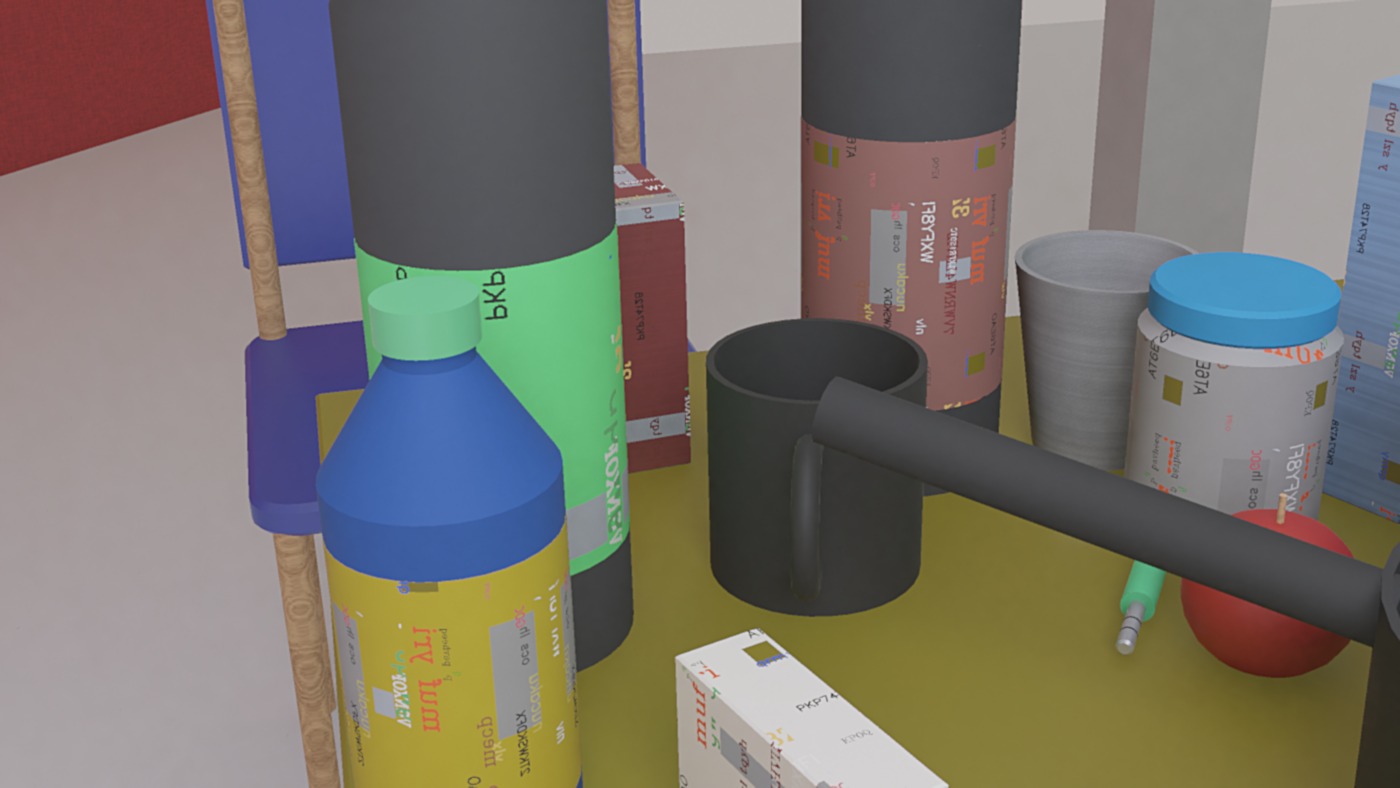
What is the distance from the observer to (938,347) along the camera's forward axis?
688mm

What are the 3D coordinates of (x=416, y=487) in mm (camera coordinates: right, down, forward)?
(-76, 25, 449)

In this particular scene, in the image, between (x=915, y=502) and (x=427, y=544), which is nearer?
(x=427, y=544)

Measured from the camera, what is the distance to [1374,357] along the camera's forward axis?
2.204ft

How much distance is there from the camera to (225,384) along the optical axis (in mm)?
2782

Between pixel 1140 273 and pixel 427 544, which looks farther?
pixel 1140 273

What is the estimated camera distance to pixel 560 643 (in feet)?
1.601

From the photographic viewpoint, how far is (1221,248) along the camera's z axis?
2397 mm

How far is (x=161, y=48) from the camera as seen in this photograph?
4.280 meters

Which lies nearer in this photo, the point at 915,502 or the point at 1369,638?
the point at 1369,638

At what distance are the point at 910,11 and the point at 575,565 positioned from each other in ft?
0.795

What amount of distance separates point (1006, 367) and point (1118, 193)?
1633 mm

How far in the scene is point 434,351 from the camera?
44.9 cm

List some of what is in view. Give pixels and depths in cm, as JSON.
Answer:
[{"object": "jar", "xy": [1235, 382], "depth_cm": 62.9}, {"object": "plug", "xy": [1138, 603], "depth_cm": 61.4}]

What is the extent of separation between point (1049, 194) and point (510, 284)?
3227 mm

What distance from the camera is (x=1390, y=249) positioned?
2.144ft

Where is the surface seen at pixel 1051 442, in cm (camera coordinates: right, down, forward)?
(15.5, 2.1, 74.0)

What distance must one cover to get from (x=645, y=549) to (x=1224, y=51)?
1.834 meters
